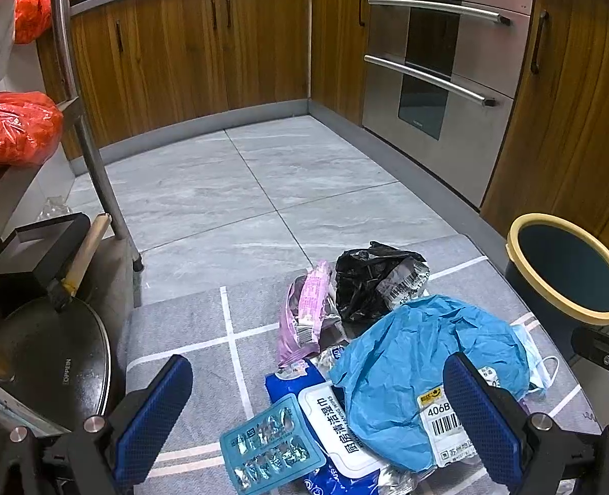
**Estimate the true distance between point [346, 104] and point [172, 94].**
75.3 cm

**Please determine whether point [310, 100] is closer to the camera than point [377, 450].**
No

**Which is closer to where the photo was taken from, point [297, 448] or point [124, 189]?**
Point [297, 448]

